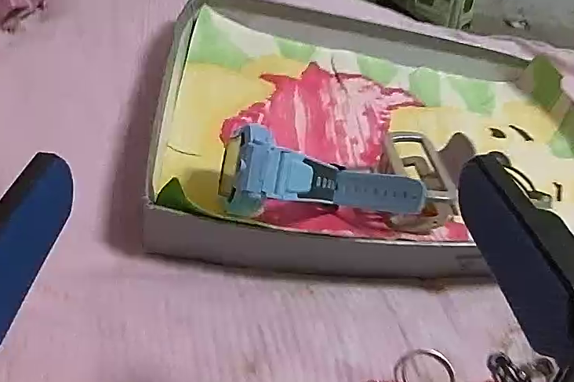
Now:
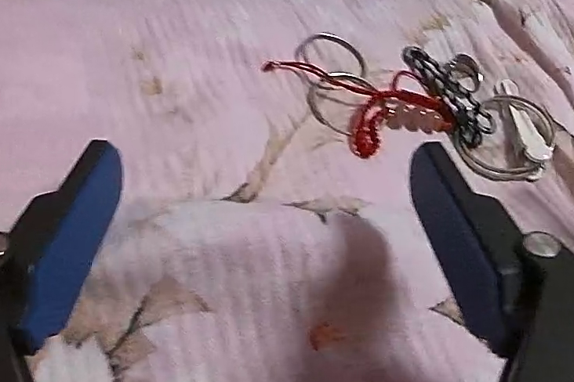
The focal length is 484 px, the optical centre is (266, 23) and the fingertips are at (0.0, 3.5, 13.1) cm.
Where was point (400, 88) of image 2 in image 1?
out of view
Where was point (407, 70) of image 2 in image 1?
[490, 379]
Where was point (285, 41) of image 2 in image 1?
[386, 356]
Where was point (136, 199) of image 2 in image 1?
out of view
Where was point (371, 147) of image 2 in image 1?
out of view
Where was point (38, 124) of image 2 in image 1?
out of view
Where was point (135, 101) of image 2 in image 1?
out of view
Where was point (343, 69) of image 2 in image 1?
out of view
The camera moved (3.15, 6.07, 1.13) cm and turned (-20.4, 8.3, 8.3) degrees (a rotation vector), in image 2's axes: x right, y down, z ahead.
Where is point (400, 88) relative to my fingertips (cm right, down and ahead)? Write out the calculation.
In image 1: out of view, so can't triangulate
Depth by eye: about 19.3 cm
Right of the camera: about 5.5 cm
Down from the camera: about 2.7 cm
Offset = (right, down, depth) - fingertips = (5.5, 2.7, 19.3) - (0.0, 3.5, 13.1) = (5.5, -0.8, 6.2) cm
Would closing now pinch that exact spot? no
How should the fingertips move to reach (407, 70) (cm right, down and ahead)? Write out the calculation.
In image 1: (490, 379)
Lens distortion: too large to triangulate
Depth by eye: about 20.4 cm
Right of the camera: about 6.1 cm
Down from the camera: about 2.0 cm
Offset = (right, down, depth) - fingertips = (6.1, 2.0, 20.4) - (0.0, 3.5, 13.1) = (6.1, -1.5, 7.3) cm
Would closing now pinch that exact spot? no
